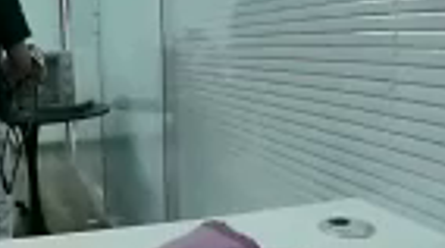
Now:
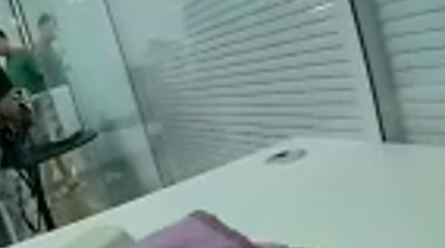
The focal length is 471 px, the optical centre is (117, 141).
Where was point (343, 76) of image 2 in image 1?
out of view
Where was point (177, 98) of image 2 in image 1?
[202, 94]
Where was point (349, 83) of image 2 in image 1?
out of view
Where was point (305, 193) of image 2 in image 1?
out of view
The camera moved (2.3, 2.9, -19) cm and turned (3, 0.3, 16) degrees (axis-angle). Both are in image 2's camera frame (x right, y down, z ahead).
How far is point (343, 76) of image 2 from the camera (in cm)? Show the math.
Same point in image 1: out of view, so can't triangulate
Depth by eye ≈ 67.6 cm
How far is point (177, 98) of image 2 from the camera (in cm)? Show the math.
Same point in image 1: (202, 94)
Lens distortion: small
With the camera's turn undone = (202, 94) rotated by (-3, -0.3, -16) degrees = (186, 97)
Disparity in x = 186 − 177 = 9 px, too small to triangulate
Depth by eye ≈ 133.8 cm
